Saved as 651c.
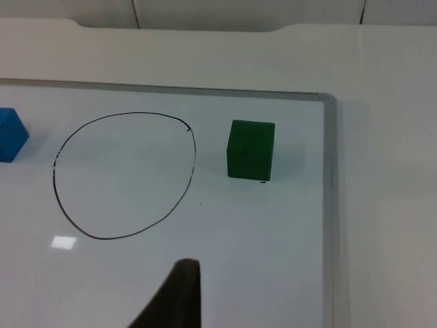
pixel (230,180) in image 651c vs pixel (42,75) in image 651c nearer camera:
Pixel (230,180) in image 651c
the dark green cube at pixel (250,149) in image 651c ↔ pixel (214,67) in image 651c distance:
0.250 meters
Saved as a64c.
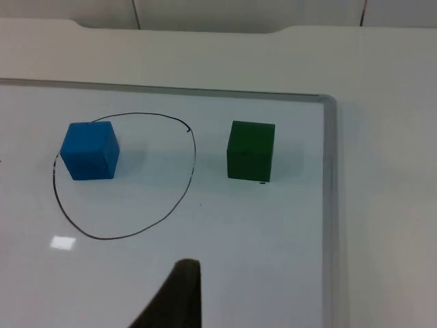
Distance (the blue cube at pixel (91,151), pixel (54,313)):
0.172 meters
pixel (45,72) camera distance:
0.675 meters
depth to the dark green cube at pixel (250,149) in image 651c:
0.451 meters
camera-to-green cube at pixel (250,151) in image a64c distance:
0.451 meters
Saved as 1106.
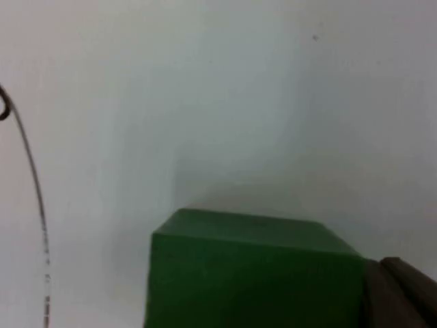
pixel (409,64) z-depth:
0.146 meters
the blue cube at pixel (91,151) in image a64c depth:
0.467 meters
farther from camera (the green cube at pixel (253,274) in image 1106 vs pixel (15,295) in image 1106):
Pixel (15,295) in image 1106
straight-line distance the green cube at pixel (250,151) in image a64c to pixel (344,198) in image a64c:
0.119 meters
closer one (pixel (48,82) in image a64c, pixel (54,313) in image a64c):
Pixel (54,313) in image a64c
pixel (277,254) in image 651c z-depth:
0.421 meters
